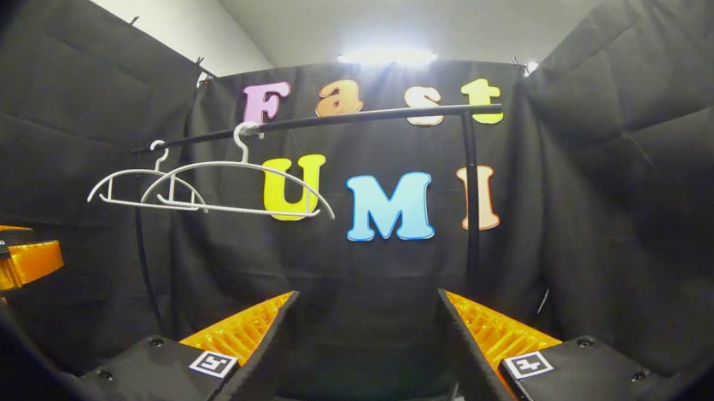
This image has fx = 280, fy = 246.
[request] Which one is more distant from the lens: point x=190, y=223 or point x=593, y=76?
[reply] point x=190, y=223
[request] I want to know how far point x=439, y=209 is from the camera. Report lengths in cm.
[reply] 102.8
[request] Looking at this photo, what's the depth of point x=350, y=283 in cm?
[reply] 100.8
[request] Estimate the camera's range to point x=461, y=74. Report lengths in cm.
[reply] 112.7
